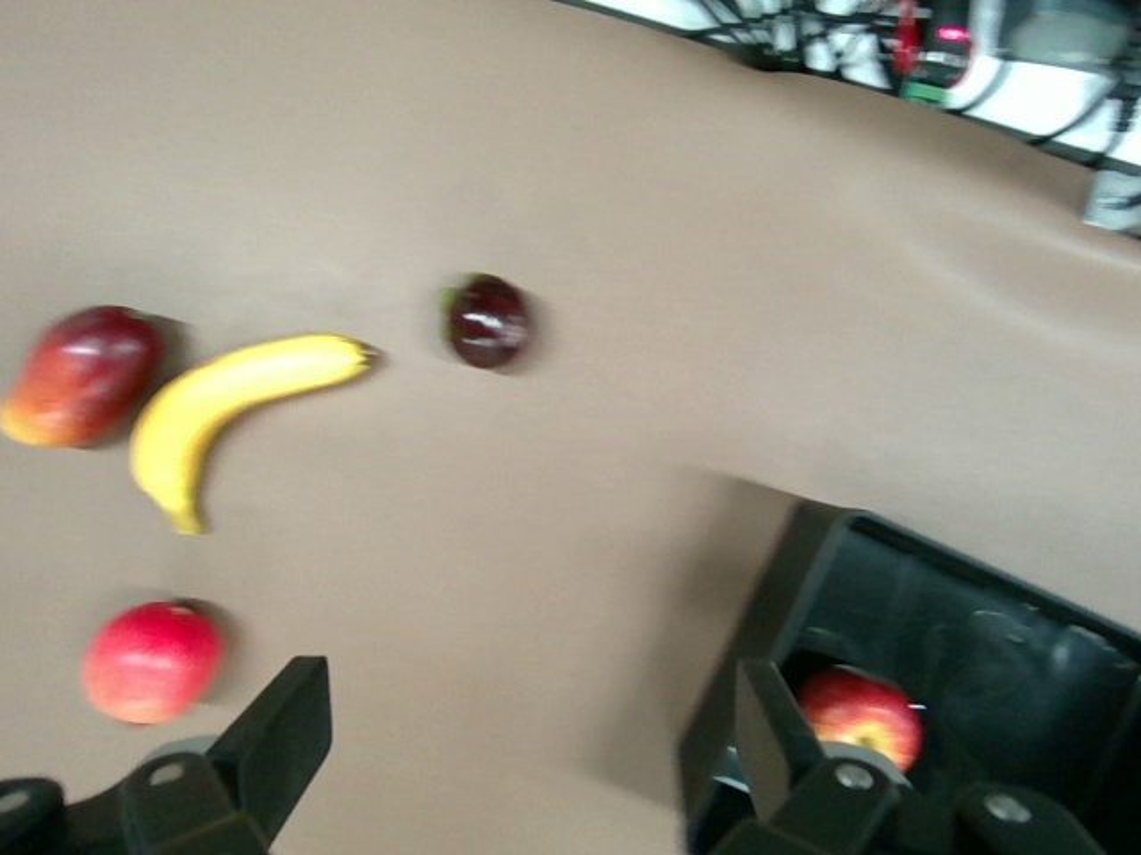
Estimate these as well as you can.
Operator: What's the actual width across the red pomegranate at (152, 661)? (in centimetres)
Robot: Around 7.9 centimetres, I'd say.
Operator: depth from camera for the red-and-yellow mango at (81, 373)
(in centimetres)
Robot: Roughly 44.5 centimetres from the viewpoint.
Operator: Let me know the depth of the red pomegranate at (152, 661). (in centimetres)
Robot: Depth: 45.3 centimetres.
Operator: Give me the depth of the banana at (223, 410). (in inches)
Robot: Depth: 18.5 inches.
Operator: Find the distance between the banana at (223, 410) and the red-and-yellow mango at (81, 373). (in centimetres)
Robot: Approximately 8.8 centimetres.
